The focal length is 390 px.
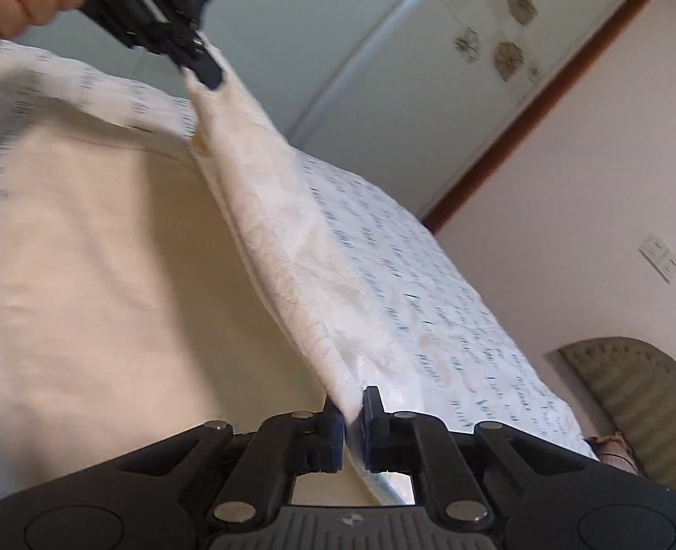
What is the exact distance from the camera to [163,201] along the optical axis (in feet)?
0.86

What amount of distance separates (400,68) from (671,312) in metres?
1.23

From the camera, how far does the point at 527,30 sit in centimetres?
109.4

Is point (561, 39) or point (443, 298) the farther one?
point (561, 39)

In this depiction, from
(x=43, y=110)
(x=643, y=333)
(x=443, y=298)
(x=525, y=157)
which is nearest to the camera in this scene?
(x=43, y=110)

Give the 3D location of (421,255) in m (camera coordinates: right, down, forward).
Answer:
(0.141, -0.034, 0.657)

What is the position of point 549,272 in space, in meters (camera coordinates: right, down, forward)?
(0.807, -0.022, 1.360)

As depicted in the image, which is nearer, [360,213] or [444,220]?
[360,213]

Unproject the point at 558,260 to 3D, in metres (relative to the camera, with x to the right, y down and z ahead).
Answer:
(0.838, -0.070, 1.345)

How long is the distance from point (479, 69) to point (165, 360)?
53.25 inches

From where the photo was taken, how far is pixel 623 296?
1.16 meters

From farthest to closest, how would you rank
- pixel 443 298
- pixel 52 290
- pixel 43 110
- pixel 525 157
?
pixel 525 157
pixel 443 298
pixel 43 110
pixel 52 290

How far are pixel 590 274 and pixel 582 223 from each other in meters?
0.20

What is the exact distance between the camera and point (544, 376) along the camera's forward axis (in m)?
1.30

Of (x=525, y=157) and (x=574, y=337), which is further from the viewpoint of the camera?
(x=525, y=157)

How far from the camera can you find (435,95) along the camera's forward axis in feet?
3.85

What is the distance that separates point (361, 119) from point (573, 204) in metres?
0.89

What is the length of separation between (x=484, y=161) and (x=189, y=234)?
5.072ft

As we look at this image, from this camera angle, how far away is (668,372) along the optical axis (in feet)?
3.19

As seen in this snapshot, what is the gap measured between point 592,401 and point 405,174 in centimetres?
108.7

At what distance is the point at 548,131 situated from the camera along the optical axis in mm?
1424

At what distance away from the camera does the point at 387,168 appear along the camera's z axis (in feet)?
4.41

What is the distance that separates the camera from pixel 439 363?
0.40 m
